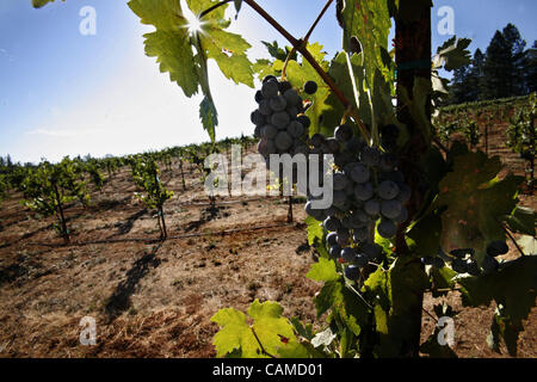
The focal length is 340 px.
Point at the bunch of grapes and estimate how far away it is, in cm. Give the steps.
Position in the image: (359, 198)
Opposite edges: (350, 127), (358, 277)
Span in the image = sqrt((358 - 350)**2 + (277 - 127)**2) = 150 px
Real span ~ 17.3 cm
Depth = focal length * real span / span in the image = 340 * 17.3 / 150 = 39.2 cm
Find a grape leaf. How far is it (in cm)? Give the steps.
Position in the image: (475, 203)
Opposite edges: (464, 247), (486, 155)
Span in the image = sqrt((486 - 464)**2 + (247 - 155)**2) = 95 px
Real span ~ 10.8 cm
Depth = focal length * real span / span in the image = 340 * 10.8 / 95 = 38.7 cm
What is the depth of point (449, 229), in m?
0.398
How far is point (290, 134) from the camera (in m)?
0.384
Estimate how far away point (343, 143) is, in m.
0.397
